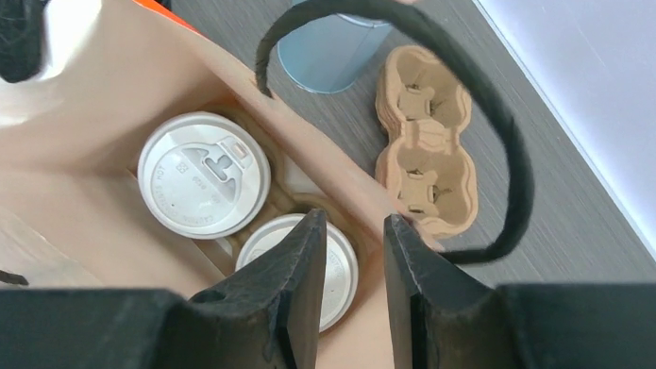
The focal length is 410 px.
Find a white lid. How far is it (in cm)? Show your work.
Pixel: (204, 167)
Opposite edges: (156, 130), (248, 222)
Apparent size = sqrt((248 - 156)**2 + (222 - 130)**2) = 130 px
Real size ~ 8.8 cm
Depth = focal length * real size / apparent size = 410 * 8.8 / 130 = 27.8 cm
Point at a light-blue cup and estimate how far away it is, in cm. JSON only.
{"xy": [327, 50], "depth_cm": 41.1}
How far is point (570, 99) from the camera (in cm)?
62.9
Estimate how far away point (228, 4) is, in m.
0.477
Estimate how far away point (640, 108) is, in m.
0.558
